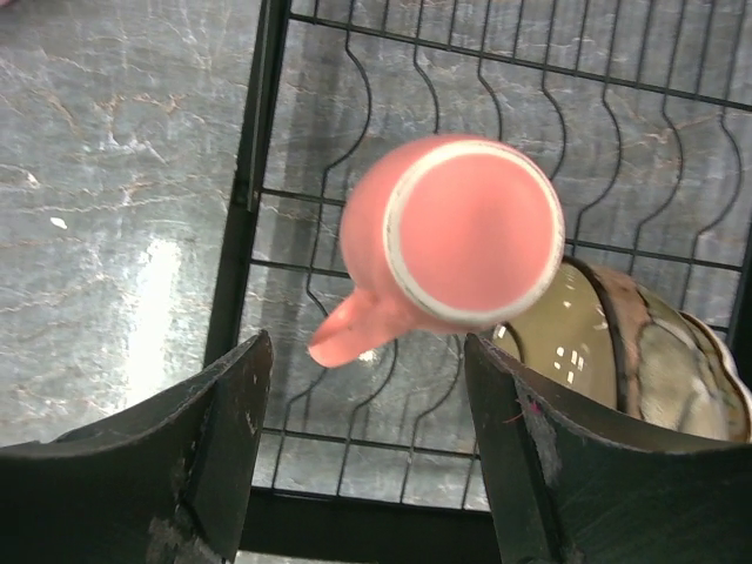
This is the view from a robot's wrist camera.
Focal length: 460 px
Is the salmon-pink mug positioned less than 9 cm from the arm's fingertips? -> yes
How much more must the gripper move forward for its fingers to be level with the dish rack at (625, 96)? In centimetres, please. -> For the fingertips to be even with the dish rack, the arm must advance 17.8 cm.
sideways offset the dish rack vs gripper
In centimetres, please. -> The left/right gap between the gripper fingers and the dish rack measures 15.3 cm right.
